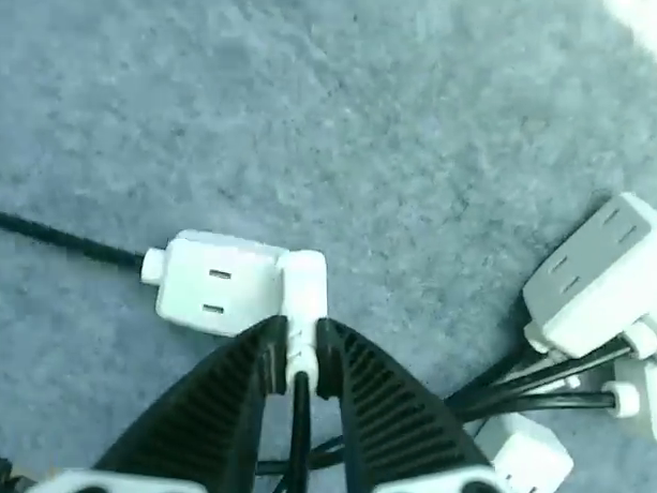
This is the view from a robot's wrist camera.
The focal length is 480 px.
Let me know the depth of the white plug located at <303, 279>. Answer in m. Roughly is fine. -> 0.14
Point <9, 257> is how far from the camera, in m? Roughly is fine. -> 0.18
Is point <51, 403> nearer than 0.3 metres to the camera or not? (yes/no) -> Yes.
Range to the socket block located at <206, 284>, in m? Roughly is fine. -> 0.16
What's nearer the camera in this picture, point <394, 15> or point <27, 279>? -> point <394, 15>
Checking: how far is point <543, 205> from my camera right now, in m? Roughly is fine. -> 0.17
What's the straight distance from the socket block located at <206, 284> over to the white plug located at <303, 279>, in m? Roughly is fine. -> 0.04
What's the camera depth reading for point <471, 73>, in m? Roughly is fine. -> 0.15
